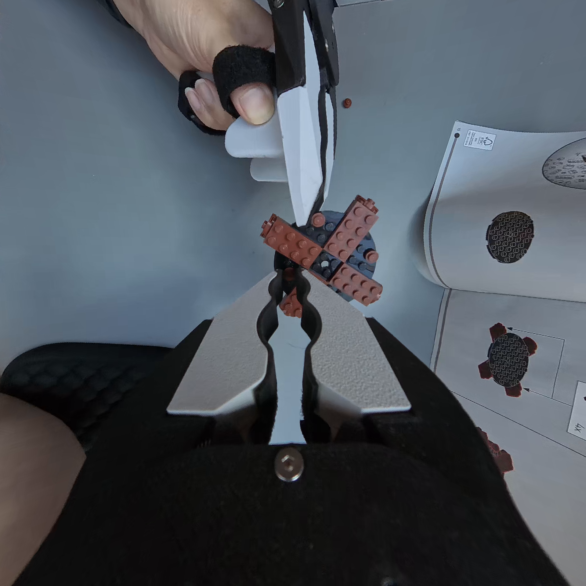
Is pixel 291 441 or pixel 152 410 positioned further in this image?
pixel 291 441

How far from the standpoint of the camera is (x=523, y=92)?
0.835ft

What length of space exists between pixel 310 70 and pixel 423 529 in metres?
0.176

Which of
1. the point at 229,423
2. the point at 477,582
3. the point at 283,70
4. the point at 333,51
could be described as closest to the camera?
the point at 477,582

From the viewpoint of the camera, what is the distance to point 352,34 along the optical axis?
0.237 meters

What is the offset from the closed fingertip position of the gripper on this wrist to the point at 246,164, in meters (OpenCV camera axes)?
(-0.044, -0.111, 0.084)

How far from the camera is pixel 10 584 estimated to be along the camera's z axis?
0.134m

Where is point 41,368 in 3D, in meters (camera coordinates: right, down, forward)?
(-0.218, 0.066, 0.213)

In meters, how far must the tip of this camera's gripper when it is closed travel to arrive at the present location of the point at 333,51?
0.155

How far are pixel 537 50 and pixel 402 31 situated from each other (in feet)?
0.475

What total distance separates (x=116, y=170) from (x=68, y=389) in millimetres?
201

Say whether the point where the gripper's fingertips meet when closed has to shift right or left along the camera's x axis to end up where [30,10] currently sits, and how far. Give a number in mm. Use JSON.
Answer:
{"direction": "left", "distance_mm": 225}

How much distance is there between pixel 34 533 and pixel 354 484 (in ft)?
0.750

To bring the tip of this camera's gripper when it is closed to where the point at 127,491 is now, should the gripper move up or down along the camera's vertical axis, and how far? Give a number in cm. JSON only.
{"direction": "down", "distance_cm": 5.1}

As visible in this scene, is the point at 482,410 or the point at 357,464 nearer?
the point at 357,464

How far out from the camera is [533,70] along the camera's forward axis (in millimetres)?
254

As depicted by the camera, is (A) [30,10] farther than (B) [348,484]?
Yes

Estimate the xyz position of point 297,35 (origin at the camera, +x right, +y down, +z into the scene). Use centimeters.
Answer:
(0.2, -11.9, 11.3)

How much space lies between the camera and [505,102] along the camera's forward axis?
0.254 m

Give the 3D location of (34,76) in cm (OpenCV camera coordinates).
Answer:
(-22.7, -19.0, 21.6)

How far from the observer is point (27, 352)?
21.9cm

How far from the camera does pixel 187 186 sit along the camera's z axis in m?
0.234

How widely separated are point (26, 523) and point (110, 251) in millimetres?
198

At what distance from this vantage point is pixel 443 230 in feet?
0.748

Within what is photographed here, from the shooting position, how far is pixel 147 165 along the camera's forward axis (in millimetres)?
229

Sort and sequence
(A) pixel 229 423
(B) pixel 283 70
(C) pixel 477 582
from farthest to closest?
(B) pixel 283 70
(A) pixel 229 423
(C) pixel 477 582

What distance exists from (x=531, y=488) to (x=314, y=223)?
25.1 centimetres
